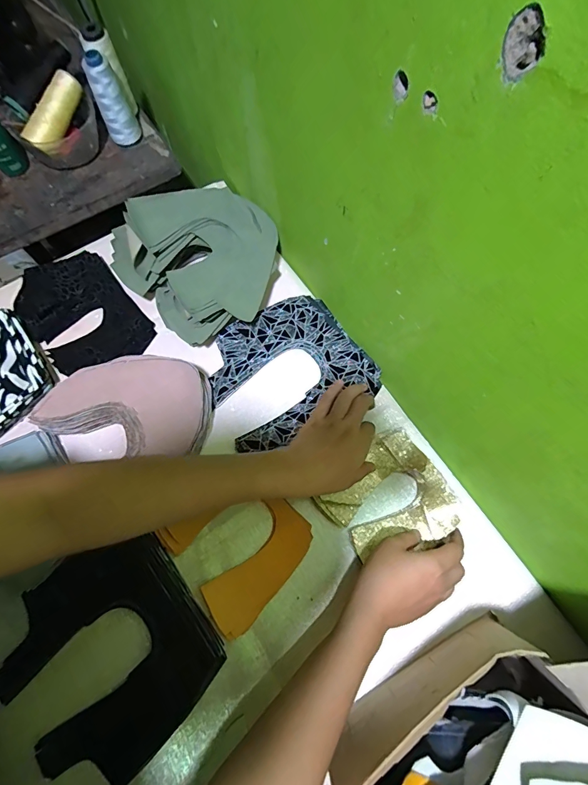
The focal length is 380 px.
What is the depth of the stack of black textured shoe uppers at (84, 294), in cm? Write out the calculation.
Edge pixels: (42, 264), (115, 359)
Physical span ≈ 15.5 cm
Span in pixels = sqrt((115 - 42)^2 + (359 - 264)^2) = 120 px
Distance = focal length * physical span / span in pixels = 380 * 15.5 / 120 = 49.1 cm
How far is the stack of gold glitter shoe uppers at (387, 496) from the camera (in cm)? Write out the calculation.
Edge pixels: (373, 441), (448, 536)
Physical span ≈ 13.1 cm
Span in pixels = sqrt((448 - 373)^2 + (536 - 441)^2) = 121 px
Distance = focal length * physical span / span in pixels = 380 * 13.1 / 121 = 41.1 cm
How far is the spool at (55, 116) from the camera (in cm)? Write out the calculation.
Edge pixels: (75, 77), (36, 147)
Physical span ≈ 11.6 cm
Span in pixels = sqrt((75 - 36)^2 + (147 - 77)^2) = 80 px
Distance = focal length * physical span / span in pixels = 380 * 11.6 / 80 = 55.1 cm
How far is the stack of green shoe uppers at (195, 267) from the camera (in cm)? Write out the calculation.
Edge pixels: (111, 266), (276, 266)
Physical span ≈ 21.2 cm
Span in pixels = 276 - 111 = 165 px
Distance = focal length * physical span / span in pixels = 380 * 21.2 / 165 = 48.8 cm
